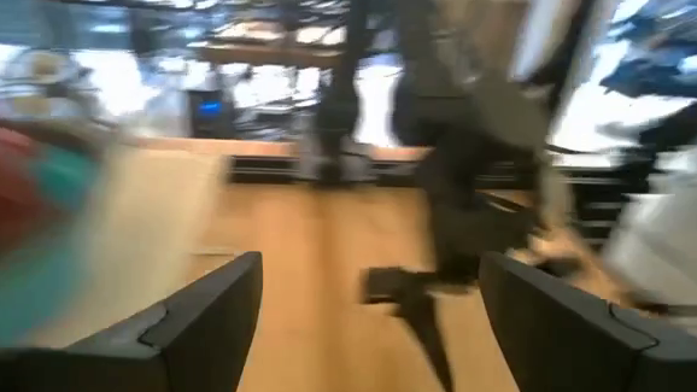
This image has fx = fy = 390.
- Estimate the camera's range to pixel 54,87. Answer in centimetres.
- 258.4cm
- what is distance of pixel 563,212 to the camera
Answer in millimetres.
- 655mm
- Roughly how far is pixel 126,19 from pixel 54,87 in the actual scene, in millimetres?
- 1122mm
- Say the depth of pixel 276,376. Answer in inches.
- 14.0in
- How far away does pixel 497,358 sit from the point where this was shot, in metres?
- 0.394m
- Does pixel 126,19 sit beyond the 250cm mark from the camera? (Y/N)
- Y
